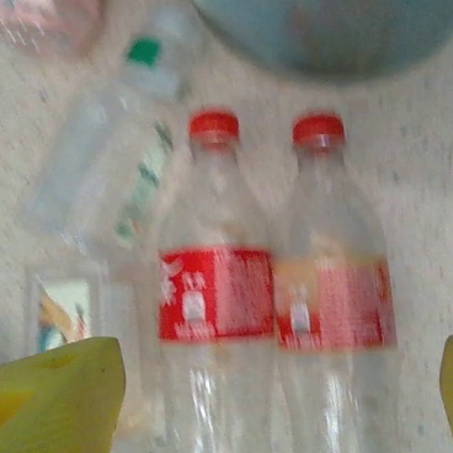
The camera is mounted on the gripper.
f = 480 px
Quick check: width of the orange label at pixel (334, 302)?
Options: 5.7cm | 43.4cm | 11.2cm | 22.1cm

5.7cm

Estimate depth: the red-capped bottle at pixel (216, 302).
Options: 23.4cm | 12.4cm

23.4cm

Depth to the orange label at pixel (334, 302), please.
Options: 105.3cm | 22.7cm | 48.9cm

22.7cm

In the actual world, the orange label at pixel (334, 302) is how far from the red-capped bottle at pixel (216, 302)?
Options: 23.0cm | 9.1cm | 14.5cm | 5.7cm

5.7cm

